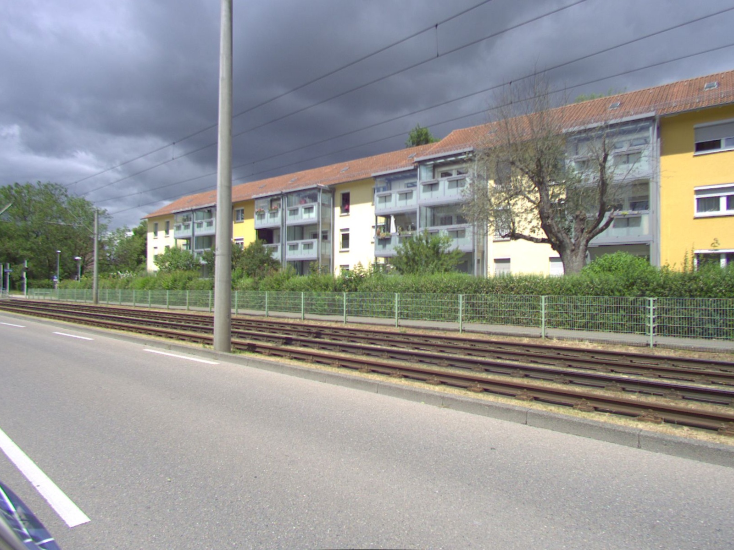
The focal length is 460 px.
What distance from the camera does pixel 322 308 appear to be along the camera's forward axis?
69.5 ft

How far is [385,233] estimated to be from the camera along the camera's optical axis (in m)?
30.4

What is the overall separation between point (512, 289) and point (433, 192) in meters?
11.2

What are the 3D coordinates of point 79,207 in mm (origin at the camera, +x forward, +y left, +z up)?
(79119, 49568, 11342)

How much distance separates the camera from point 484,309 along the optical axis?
15.9 metres

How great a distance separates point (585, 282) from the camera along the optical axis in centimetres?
1373

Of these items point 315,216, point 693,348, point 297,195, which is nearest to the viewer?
point 693,348

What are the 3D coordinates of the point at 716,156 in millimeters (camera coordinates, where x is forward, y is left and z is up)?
(18768, -14424, 4780)

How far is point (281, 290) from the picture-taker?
76.8 feet

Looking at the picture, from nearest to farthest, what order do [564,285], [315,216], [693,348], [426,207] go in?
[693,348] → [564,285] → [426,207] → [315,216]

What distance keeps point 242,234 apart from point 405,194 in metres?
18.8

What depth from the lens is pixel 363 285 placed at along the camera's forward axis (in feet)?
64.4

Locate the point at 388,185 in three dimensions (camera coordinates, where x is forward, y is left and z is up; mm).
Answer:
(31066, -1469, 5899)

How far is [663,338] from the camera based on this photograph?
37.2 feet

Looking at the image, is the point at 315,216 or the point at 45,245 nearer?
the point at 315,216

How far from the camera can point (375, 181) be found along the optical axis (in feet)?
105

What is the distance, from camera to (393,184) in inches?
1216

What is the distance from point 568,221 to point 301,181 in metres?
26.9

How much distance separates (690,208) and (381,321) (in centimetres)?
1396

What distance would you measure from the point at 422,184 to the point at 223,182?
659 inches

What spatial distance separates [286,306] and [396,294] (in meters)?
7.20

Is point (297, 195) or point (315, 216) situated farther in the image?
point (297, 195)

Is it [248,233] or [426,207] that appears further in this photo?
[248,233]
